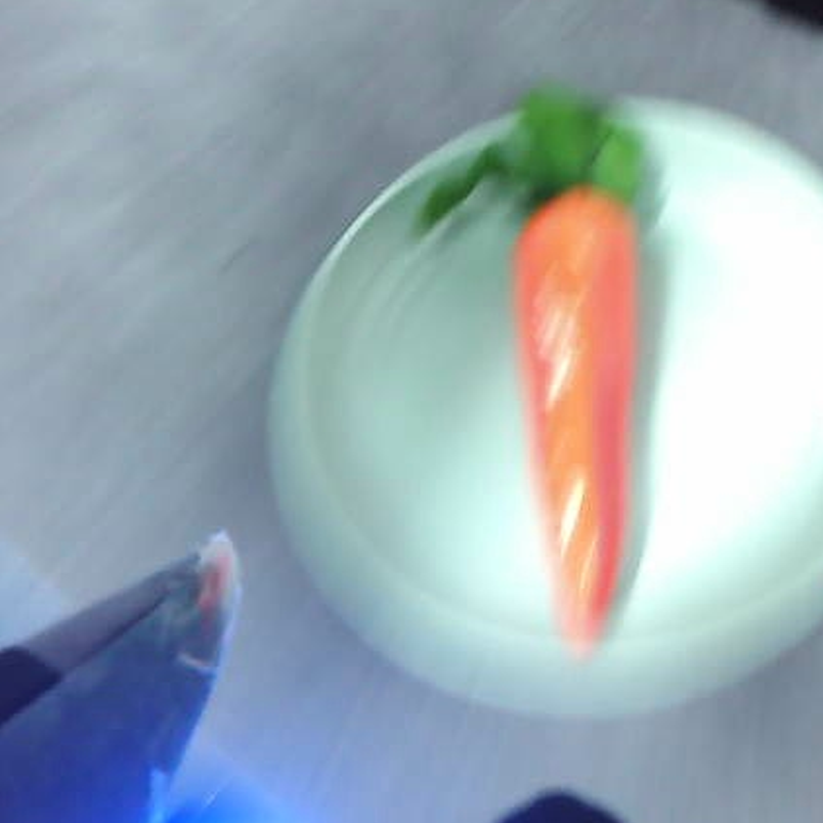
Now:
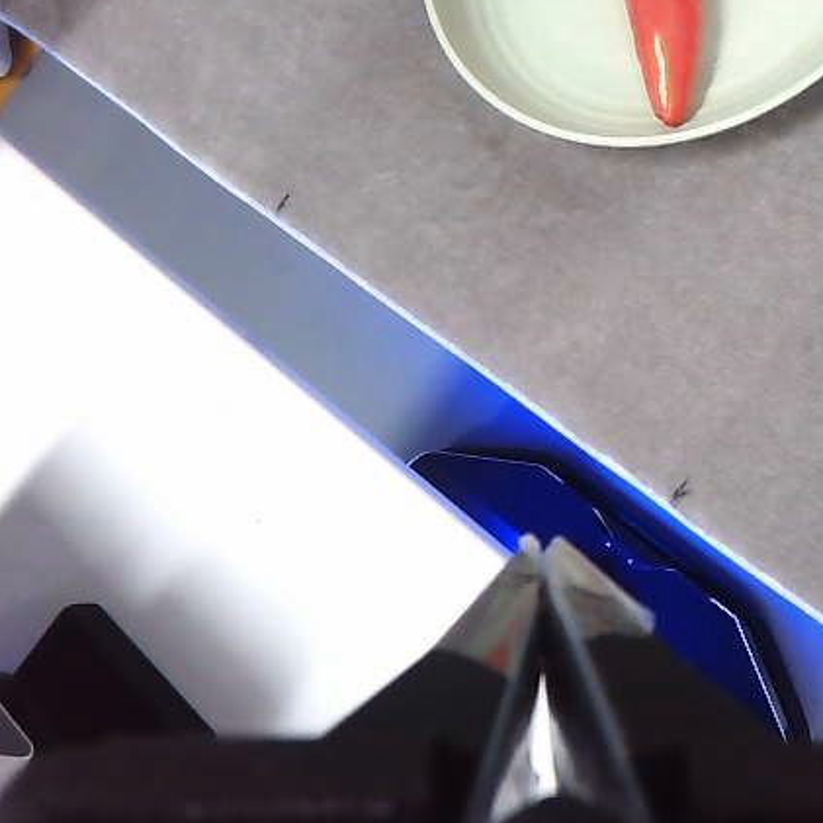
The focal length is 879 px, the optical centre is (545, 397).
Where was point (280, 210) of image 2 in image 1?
hidden
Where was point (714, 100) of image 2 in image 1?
[642, 608]
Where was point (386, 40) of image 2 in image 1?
[239, 455]
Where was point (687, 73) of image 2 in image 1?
[609, 585]
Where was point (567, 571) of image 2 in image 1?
moved
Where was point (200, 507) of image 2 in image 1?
out of view
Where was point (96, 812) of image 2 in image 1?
on the gripper
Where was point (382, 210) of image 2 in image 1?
hidden
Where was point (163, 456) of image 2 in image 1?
out of view
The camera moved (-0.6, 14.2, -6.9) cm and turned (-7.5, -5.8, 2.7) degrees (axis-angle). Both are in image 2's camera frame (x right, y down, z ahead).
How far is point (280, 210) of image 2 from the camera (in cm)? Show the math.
Match in image 1: hidden, so can't triangulate
Estimated depth ~ 39.0 cm
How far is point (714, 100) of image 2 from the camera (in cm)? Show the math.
Match in image 1: (642, 608)
Lens distortion: small
With the camera's turn undone = (642, 608) rotated by (7.5, 5.8, -2.7) degrees = (737, 485)
Disparity in y = 485 - 100 = 385 px
Pixels from centre = 485 - 397 = 88 px
Depth = (focal length * move down - pixels from centre * move ahead) / disparity = (879 * 14.2 - 88 * (-6.9)) / 385 = (12481.8 - (-607.2)) / 385 = 13089 / 385 = 34.0 cm
